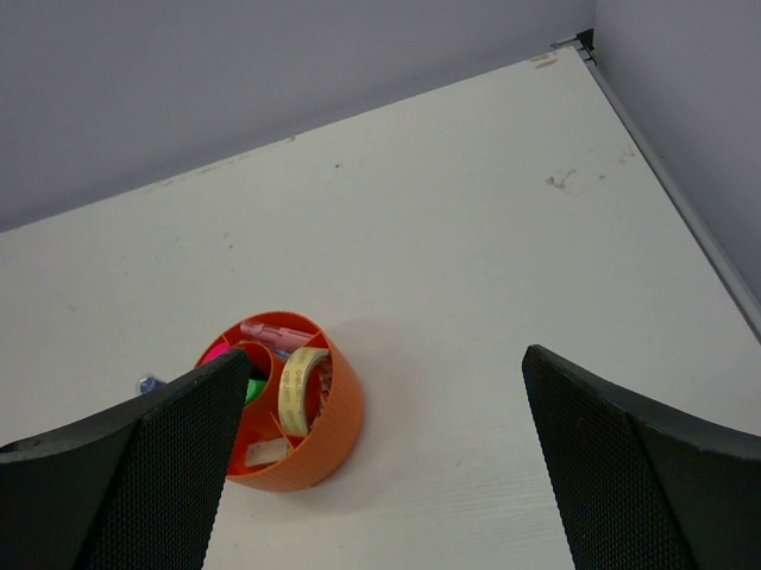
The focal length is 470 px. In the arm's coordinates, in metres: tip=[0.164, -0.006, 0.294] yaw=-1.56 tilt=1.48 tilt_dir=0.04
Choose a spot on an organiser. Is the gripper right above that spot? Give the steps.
Organiser: pixel (334, 410)
Going straight down, the gripper lands at: (498, 505)
Gap right in the image ~ -0.112 m
Gap up in the image ~ 0.065 m
Image right, in the arm's axes = (cos(yaw), sin(yaw)) = (cos(-1.56), sin(-1.56)) = (0.011, -1.000)
Image up, in the arm's axes = (-sin(yaw), cos(yaw)) = (1.000, 0.011)
Move = gap right * image right + gap up * image up = -0.112 * (0.011, -1.000) + 0.065 * (1.000, 0.011) = (0.064, 0.113) m
Goal = tip + move = (0.164, -0.006) + (0.064, 0.113) = (0.228, 0.107) m
Distance to move = sqrt(0.064**2 + 0.113**2) = 0.130 m
Lined up (within 0.02 m)? 0.130 >= 0.02, so no
